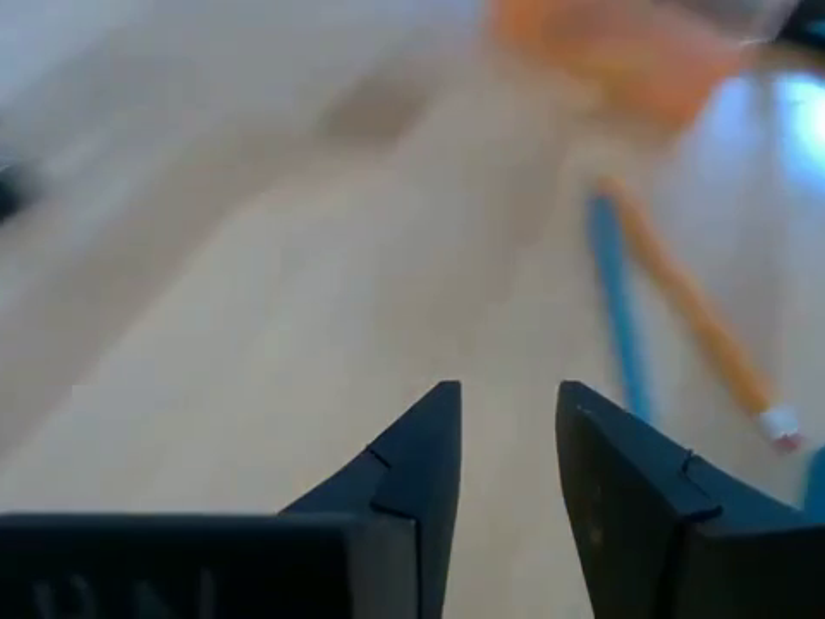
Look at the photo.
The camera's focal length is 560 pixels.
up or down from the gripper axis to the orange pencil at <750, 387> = down
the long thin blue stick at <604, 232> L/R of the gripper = right
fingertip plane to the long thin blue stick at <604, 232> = 20.4cm
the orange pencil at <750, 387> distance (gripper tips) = 19.9cm
